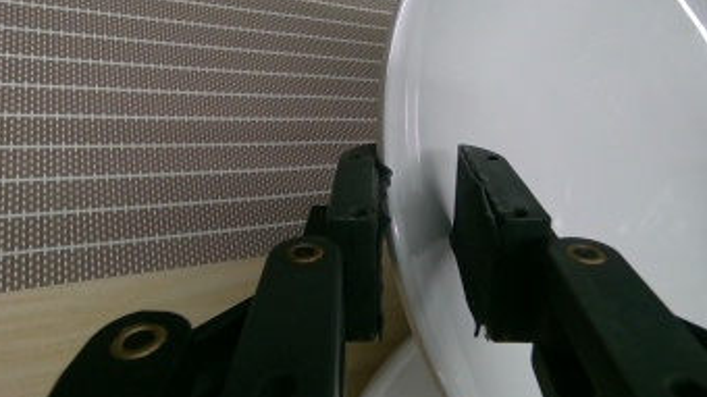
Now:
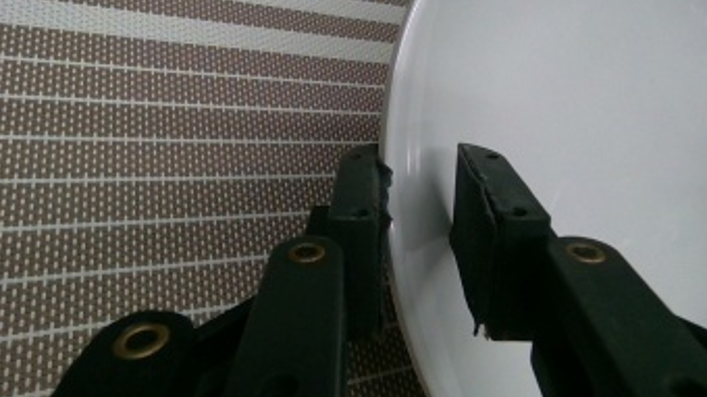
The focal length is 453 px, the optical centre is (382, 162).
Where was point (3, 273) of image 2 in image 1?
[24, 81]
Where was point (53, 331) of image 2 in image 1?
[58, 116]
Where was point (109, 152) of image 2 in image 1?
[88, 19]
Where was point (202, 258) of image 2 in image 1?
[154, 89]
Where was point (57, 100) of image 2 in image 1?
out of view
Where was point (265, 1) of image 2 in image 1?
out of view
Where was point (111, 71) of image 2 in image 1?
out of view
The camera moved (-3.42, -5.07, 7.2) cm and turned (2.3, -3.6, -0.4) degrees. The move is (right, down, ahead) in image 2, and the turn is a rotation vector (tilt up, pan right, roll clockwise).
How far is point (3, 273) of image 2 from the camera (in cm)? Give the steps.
In image 1: (24, 81)
Lens distortion: small
Without the rotation = (24, 81) rotated by (-2.3, 3.6, 0.4) degrees = (71, 101)
Disparity in y = 101 - 273 = -172 px
Pixels from centre = 101 - 162 = -61 px
Depth = (focal length * move down - pixels from centre * move ahead) / disparity = (453 * (-5.07) - (-61) * 7.2) / (-172) = (-2296.71 - (-439.2)) / (-172) = -1857.51 / (-172) = 10.8 cm
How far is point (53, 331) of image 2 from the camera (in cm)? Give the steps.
In image 1: (58, 116)
Lens distortion: small
Without the rotation = (58, 116) rotated by (-2.3, 3.6, 0.4) degrees = (100, 134)
Disparity in y = 134 - 331 = -197 px
Pixels from centre = 134 - 162 = -28 px
Depth = (focal length * move down - pixels from centre * move ahead) / disparity = (453 * (-5.07) - (-28) * 7.2) / (-197) = (-2296.71 - (-201.6)) / (-197) = -2095.11 / (-197) = 10.6 cm
